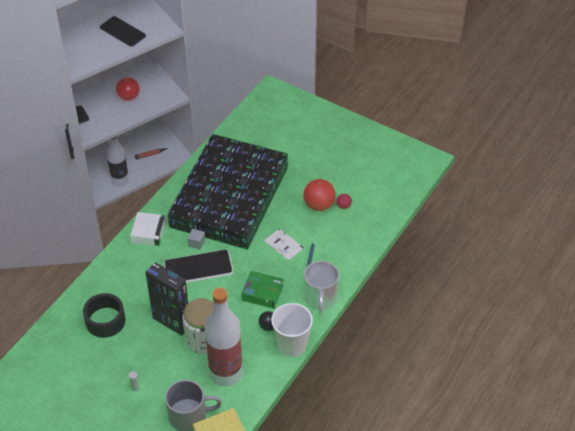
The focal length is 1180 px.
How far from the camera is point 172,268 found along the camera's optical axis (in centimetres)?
284.9

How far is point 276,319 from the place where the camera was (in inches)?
104.82

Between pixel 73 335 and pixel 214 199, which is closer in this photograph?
pixel 73 335

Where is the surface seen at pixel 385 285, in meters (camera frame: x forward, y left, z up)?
(3.703, -0.308, -0.218)

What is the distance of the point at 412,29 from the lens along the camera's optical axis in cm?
441.4

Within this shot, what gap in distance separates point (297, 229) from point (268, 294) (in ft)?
0.78

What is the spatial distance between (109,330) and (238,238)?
39.2 cm

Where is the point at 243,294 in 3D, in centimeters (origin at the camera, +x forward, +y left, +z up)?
(277.5, 10.2, -18.7)

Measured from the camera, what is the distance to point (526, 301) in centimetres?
366.1

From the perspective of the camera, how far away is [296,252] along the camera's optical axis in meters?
2.89

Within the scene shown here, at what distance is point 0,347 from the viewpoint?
3.56 m

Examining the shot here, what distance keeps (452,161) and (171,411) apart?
105.0 cm

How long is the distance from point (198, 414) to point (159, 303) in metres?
0.29

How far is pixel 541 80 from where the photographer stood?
14.088 ft

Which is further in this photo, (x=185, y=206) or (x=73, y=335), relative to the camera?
(x=185, y=206)

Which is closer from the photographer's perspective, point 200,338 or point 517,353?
point 200,338

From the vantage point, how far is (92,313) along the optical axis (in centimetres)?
276.9

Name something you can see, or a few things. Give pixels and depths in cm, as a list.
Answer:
- box (167,297): 264.4 cm
- mug (188,404): 261.2 cm
